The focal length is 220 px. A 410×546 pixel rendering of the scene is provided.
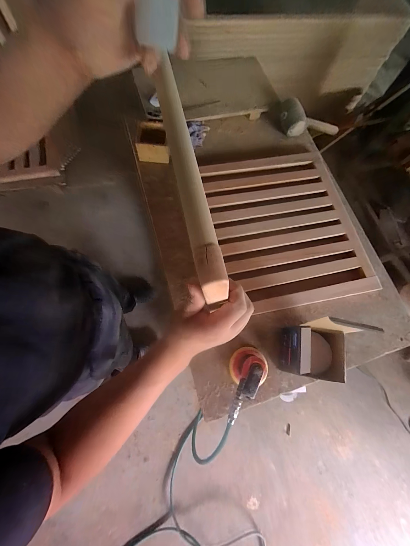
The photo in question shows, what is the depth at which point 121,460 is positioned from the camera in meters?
1.119

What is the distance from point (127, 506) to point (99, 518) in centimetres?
13.4

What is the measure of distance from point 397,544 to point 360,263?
4.850 feet

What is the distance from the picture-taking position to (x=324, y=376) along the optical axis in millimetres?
586

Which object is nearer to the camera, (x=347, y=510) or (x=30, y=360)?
(x=30, y=360)

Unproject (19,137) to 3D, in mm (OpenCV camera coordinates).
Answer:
(-260, -190, 306)

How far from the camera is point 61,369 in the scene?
0.310m

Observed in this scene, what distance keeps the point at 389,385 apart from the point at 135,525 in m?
1.562

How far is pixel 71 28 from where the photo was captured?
186 mm

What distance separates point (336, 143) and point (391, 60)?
803mm

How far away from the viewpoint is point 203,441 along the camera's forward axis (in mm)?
1210

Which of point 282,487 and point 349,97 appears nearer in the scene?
point 282,487

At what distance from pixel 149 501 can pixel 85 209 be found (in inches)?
64.96

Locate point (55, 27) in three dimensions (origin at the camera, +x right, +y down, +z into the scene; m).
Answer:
(-0.129, -0.212, 0.189)

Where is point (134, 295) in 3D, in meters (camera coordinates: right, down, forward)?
(-0.408, 0.133, 1.278)

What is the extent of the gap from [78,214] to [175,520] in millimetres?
1778

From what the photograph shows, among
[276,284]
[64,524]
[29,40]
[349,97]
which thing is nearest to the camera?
[29,40]

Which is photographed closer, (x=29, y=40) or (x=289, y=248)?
(x=29, y=40)

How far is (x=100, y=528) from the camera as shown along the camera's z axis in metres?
1.008

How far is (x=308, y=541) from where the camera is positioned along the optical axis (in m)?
1.108

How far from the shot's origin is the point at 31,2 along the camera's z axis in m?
0.173

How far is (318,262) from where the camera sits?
775 millimetres

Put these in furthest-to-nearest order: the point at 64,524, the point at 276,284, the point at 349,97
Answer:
the point at 349,97
the point at 64,524
the point at 276,284
